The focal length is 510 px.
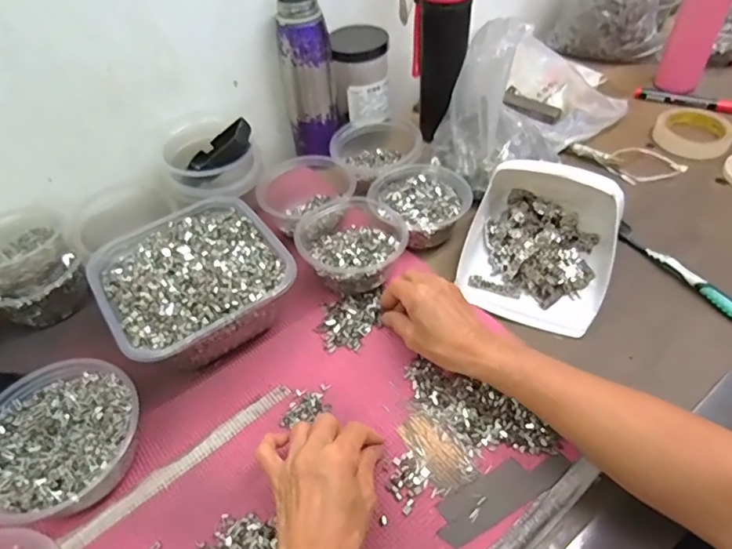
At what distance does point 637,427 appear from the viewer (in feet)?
1.160

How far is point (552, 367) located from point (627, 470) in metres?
0.089

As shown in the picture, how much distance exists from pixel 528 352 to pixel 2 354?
1.726ft

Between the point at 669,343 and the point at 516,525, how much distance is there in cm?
24.4

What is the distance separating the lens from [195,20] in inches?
22.63

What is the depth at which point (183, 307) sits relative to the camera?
1.537ft

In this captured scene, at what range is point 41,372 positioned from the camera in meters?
0.446

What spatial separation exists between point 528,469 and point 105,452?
0.342 m

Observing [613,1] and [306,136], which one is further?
[613,1]

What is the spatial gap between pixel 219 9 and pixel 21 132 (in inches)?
10.02

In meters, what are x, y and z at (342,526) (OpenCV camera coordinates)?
(-0.016, 0.171, 0.344)

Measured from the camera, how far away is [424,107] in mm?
732

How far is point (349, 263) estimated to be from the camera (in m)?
0.524

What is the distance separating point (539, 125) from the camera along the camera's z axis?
753 millimetres

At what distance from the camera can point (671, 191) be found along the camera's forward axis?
649 mm

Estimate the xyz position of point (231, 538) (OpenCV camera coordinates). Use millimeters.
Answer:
(-105, 206, 395)

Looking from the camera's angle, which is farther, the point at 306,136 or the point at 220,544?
the point at 306,136

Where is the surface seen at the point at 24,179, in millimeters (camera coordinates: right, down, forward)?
(-374, -104, 553)

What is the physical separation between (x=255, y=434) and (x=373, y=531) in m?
0.135

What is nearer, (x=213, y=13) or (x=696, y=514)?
(x=696, y=514)

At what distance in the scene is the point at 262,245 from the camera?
0.523 meters

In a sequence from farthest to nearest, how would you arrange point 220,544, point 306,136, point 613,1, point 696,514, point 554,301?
1. point 613,1
2. point 306,136
3. point 554,301
4. point 220,544
5. point 696,514

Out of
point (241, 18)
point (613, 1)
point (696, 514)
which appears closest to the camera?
point (696, 514)
